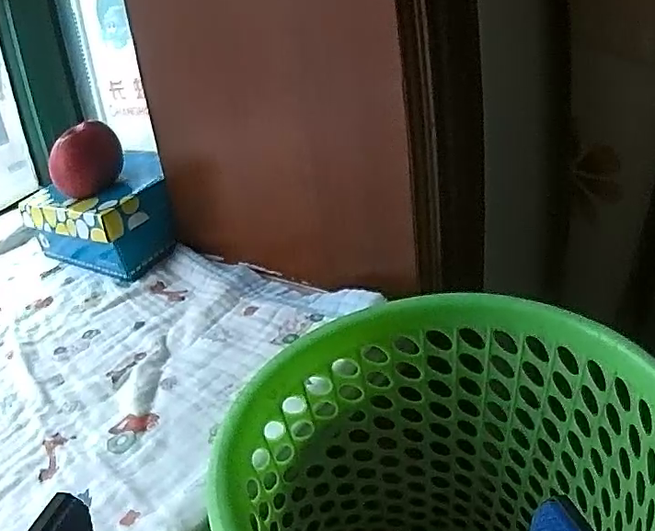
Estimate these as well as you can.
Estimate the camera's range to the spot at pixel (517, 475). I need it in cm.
41.0 cm.
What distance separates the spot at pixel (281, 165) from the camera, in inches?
18.5 in.
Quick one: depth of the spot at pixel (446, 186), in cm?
40.9 cm.
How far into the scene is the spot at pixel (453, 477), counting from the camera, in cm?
42.8 cm.
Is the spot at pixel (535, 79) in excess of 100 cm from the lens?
No.
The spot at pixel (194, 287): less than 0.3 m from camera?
No.
